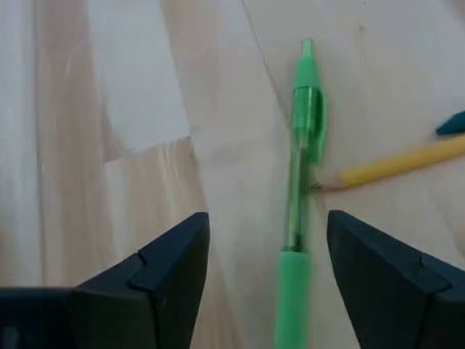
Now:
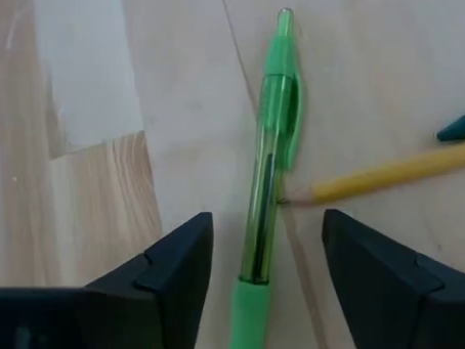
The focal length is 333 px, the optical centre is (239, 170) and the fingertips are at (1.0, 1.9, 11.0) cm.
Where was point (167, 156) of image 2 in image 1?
[212, 155]
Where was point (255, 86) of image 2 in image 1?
[285, 97]
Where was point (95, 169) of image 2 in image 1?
[147, 169]
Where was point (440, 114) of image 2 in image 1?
[436, 113]
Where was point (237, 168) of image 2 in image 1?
[274, 162]
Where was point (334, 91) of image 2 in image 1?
[351, 99]
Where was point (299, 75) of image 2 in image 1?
[322, 87]
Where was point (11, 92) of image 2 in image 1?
[69, 108]
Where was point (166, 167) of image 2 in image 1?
[211, 165]
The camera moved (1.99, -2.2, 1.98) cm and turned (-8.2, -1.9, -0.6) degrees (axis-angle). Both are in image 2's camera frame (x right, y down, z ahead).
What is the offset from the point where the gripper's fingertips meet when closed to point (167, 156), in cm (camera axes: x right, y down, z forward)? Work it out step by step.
Match in image 1: (212, 155)
Lens distortion: small
With the camera's turn undone = (212, 155) rotated by (8.2, 1.9, 0.6) degrees = (223, 106)
Shift in x = 223 − 167 = 56 px
Pixels from centre = 223 − 239 = -16 px
Depth = (focal length × move right − pixels from centre × move ahead) ÷ shift = (333 × 1.99 − (-16) × 1.98) ÷ 56 = (662.67 − (-31.68)) ÷ 56 = 694.35 ÷ 56 = 12.4 cm
Right of the camera = (x − centre x) × depth ÷ focal length = (167 − 239) × 12.4 ÷ 333 = -2.7 cm
Down from the camera = (y − centre y) × depth ÷ focal length = (156 − 170) × 12.4 ÷ 333 = -0.5 cm
Offset = (right, down, depth) − fingertips = (-2.7, -0.5, 12.4) − (1.0, 1.9, 11.0) = (-3.7, -2.4, 1.4) cm
Is that point where the fingertips would close? no
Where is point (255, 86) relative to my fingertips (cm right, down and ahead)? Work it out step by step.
Match in image 1: (285, 97)
Lens distortion: small
With the camera's turn undone = (285, 97) rotated by (8.2, 1.9, 0.6) degrees = (300, 45)
Shift in x = 300 − 255 = 45 px
Pixels from centre = 300 − 239 = 61 px
Depth = (focal length × move right − pixels from centre × move ahead) ÷ shift = (333 × 1.99 − 61 × 1.98) ÷ 45 = (662.67 − 120.78) ÷ 45 = 541.89 ÷ 45 = 12.0 cm
Right of the camera = (x − centre x) × depth ÷ focal length = (255 − 239) × 12.0 ÷ 333 = 0.6 cm
Down from the camera = (y − centre y) × depth ÷ focal length = (86 − 170) × 12.0 ÷ 333 = -3.0 cm
Offset = (right, down, depth) − fingertips = (0.6, -3.0, 12.0) − (1.0, 1.9, 11.0) = (-0.4, -4.9, 1.0) cm
Is that point where the fingertips would close? no
